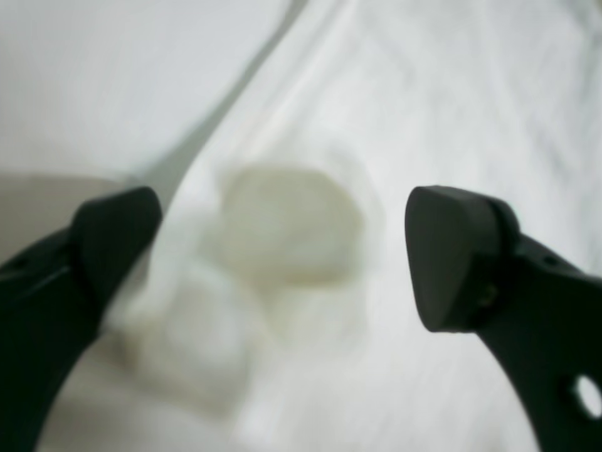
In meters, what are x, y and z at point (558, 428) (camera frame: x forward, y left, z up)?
(0.062, -0.047, -0.037)

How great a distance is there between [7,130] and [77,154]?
0.03 meters

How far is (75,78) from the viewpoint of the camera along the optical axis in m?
0.13

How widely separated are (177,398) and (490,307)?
4.29 inches

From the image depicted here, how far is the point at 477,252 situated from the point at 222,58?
125 mm

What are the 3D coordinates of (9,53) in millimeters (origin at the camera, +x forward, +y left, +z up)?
(122, 108, 64)

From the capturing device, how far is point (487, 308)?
7.7 cm

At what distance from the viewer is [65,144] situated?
4.90 inches

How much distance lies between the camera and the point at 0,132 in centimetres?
11.9

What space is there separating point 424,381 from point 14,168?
0.576 ft

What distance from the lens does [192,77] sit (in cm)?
13.8

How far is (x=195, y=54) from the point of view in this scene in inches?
5.50

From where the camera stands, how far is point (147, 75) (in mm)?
134

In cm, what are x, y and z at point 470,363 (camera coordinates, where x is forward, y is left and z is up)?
(14.1, -7.0, -5.7)

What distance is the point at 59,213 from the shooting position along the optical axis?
12.2 cm

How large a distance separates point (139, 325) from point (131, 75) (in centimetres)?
9.7

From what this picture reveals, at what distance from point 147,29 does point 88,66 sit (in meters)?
0.03

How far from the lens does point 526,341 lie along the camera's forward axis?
2.69 inches
